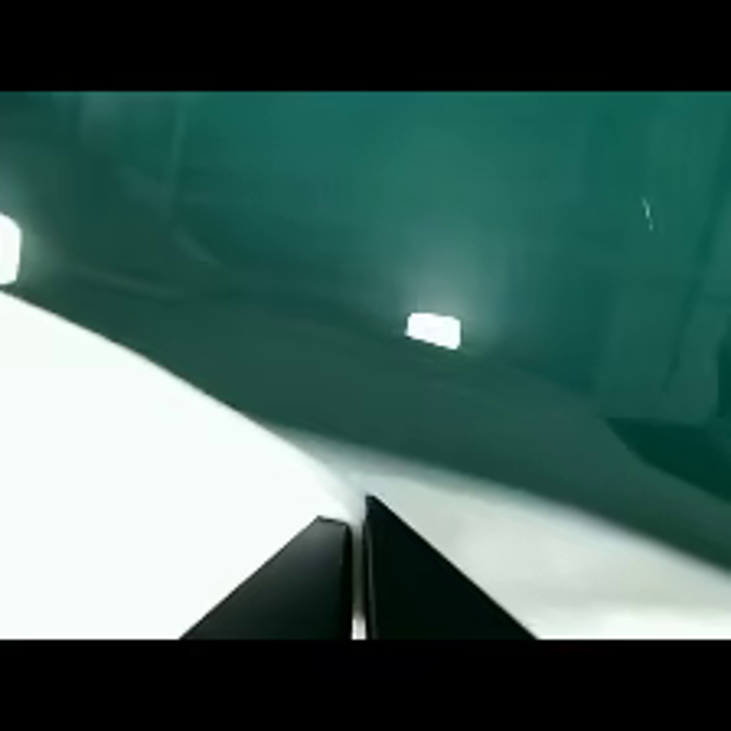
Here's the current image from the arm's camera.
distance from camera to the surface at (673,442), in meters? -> 0.273 m.
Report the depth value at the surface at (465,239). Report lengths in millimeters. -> 295 mm.
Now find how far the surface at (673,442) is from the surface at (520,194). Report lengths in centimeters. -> 10.9 cm.
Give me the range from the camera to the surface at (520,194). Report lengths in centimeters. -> 28.7 cm.
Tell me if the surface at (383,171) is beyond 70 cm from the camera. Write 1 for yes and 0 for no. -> 0
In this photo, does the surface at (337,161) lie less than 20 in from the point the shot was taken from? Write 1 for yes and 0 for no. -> 1
